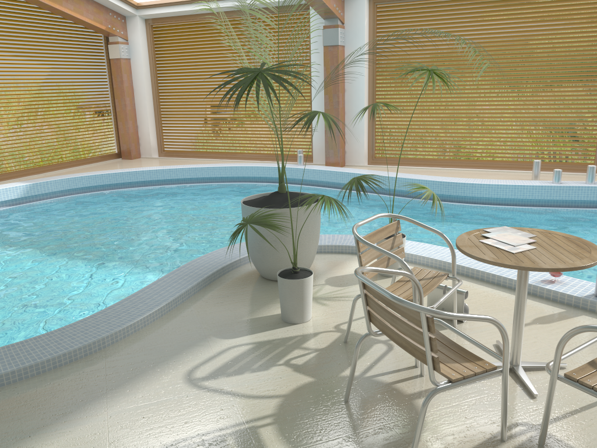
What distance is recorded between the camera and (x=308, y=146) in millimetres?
17119

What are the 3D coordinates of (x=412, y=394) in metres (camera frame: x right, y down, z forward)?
(0.59, 0.88, 2.67)

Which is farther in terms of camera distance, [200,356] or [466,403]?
[200,356]

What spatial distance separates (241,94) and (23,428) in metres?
1.97

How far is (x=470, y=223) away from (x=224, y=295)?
3.94m

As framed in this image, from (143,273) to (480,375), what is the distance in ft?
12.7

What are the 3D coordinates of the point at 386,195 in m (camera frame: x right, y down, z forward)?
(1.45, -0.46, 8.46)

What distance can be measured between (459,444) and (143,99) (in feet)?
35.4

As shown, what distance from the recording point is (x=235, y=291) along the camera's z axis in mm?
4061

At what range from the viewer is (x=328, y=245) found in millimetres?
4906

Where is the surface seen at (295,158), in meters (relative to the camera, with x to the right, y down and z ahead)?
(-0.05, -1.33, 10.61)

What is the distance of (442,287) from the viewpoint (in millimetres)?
3488

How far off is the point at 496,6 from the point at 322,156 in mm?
3948

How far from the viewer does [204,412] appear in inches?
101

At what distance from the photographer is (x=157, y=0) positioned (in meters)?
10.7

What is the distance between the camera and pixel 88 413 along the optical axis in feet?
8.51

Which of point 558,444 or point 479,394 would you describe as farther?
point 479,394

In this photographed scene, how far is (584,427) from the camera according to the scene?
238 cm

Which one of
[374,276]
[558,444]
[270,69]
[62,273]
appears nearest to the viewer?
[558,444]

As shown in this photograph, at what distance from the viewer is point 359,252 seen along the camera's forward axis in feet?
9.96

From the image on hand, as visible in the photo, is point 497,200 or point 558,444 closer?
point 558,444

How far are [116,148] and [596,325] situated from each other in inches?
464

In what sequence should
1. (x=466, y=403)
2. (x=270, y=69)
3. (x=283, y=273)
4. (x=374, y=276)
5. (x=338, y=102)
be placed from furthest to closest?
(x=338, y=102) → (x=374, y=276) → (x=283, y=273) → (x=270, y=69) → (x=466, y=403)
